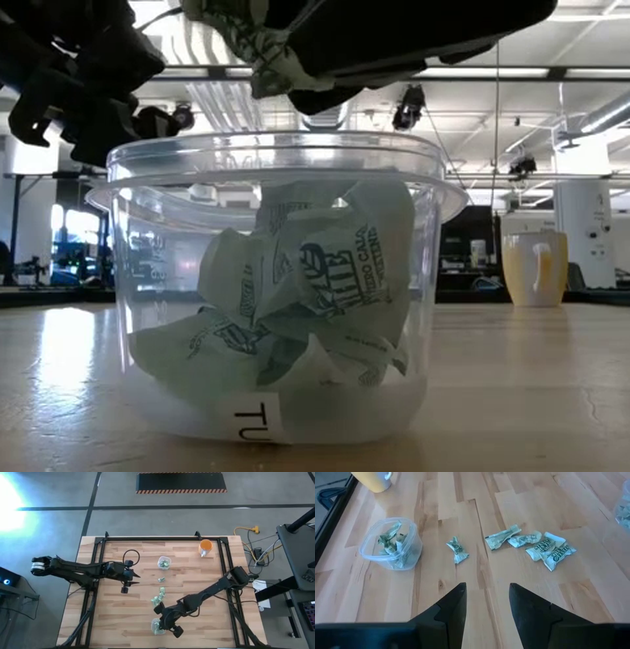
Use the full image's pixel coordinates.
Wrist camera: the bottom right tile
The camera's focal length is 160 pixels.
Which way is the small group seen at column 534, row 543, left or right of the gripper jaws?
I'd say right.
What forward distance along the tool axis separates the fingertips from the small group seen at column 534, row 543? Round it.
About 6 in, forward only.
